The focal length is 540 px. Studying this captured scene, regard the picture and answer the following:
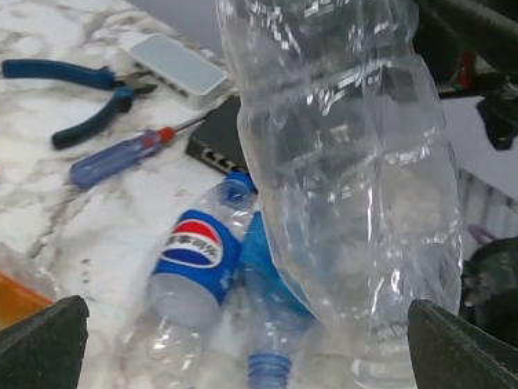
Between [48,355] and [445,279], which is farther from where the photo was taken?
[445,279]

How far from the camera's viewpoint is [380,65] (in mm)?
141

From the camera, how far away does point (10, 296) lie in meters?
0.301

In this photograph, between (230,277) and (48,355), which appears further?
(230,277)

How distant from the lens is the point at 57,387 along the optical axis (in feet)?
0.414

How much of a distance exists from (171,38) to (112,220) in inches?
12.91

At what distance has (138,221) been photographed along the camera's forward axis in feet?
1.578

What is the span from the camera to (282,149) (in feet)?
0.476

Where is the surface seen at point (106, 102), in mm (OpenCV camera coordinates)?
(-159, -95, 579)

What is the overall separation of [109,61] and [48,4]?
4.59 inches

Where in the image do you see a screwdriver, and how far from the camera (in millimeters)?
[121,155], 511 millimeters

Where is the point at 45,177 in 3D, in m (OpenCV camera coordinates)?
(-0.187, -0.014, 0.481)

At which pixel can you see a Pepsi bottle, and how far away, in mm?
(196, 258), 403 mm

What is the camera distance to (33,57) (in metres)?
0.590

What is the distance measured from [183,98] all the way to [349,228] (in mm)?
497

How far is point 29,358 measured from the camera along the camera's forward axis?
11.3 cm

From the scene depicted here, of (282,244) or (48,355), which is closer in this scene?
(48,355)

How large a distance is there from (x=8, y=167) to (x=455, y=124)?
20.32 inches

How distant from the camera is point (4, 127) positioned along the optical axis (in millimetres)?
505
